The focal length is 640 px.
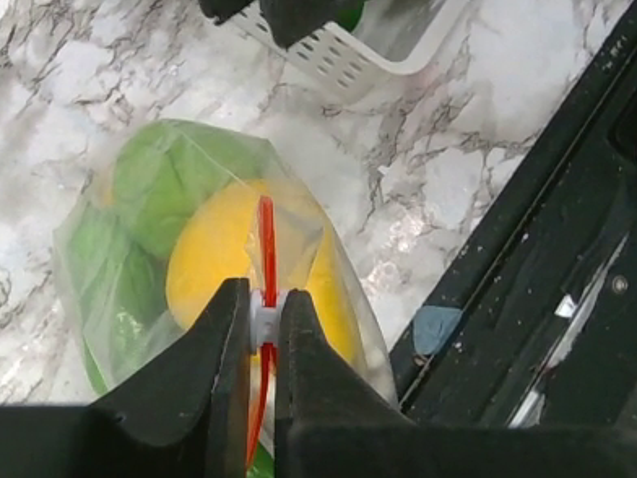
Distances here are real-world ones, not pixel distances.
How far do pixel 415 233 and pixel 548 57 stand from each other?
165 millimetres

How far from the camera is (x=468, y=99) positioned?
43.6 centimetres

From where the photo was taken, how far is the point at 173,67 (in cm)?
38.9

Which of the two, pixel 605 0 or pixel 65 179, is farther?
pixel 605 0

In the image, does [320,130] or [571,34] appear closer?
[320,130]

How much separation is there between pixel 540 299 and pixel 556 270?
0.078ft

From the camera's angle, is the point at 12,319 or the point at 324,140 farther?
the point at 324,140

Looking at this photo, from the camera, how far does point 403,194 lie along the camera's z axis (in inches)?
16.41

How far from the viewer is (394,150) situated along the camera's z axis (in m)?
0.418

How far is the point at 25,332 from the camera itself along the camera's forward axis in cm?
35.3

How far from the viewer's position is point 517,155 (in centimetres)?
43.9

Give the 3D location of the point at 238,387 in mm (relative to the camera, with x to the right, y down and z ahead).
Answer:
(-11, 20, 86)

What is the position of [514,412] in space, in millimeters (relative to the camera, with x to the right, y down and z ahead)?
(126, 111, 418)

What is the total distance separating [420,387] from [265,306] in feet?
0.988

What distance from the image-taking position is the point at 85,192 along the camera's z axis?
1.196 feet

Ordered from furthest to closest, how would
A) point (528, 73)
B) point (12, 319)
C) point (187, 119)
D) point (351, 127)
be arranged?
1. point (528, 73)
2. point (351, 127)
3. point (187, 119)
4. point (12, 319)

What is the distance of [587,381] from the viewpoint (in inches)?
16.97

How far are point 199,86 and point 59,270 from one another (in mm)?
139

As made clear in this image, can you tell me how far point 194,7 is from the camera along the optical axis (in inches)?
15.60

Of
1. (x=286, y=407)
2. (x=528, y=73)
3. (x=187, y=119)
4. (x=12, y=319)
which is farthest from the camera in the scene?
(x=528, y=73)

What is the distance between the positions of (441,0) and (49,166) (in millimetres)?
245

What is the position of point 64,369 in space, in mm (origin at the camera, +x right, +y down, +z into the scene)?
(-145, 74, 356)

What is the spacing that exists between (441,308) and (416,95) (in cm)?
14.2
